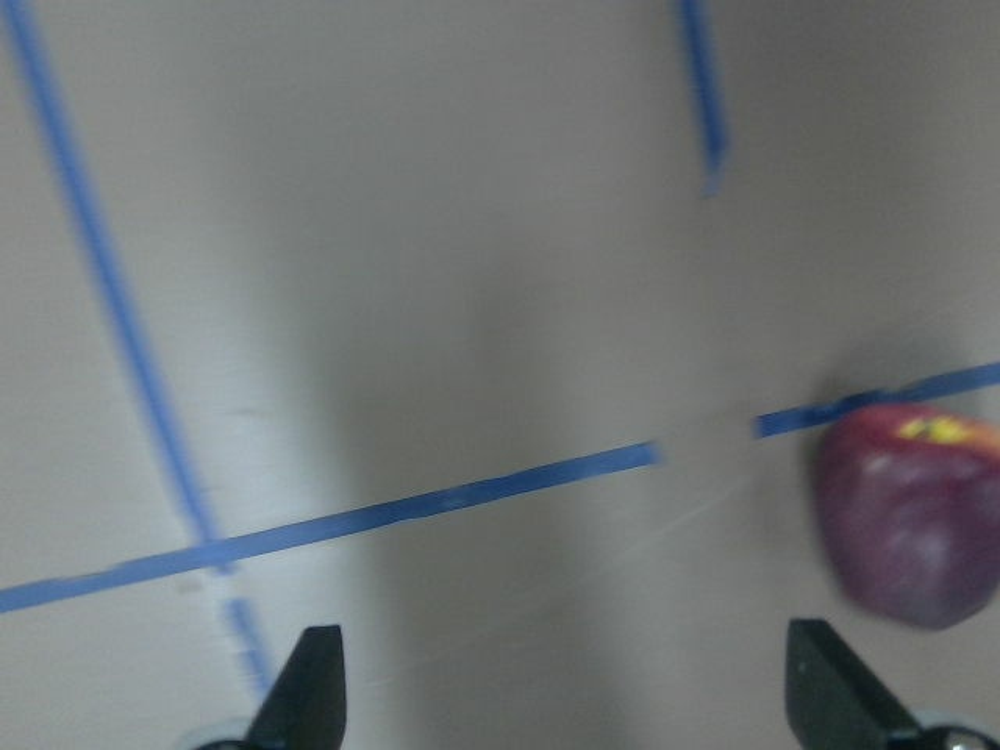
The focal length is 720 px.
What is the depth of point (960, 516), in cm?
27.3
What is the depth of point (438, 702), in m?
0.326
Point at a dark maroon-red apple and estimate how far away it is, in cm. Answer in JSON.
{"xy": [903, 472], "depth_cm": 27.7}
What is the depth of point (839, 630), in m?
0.334
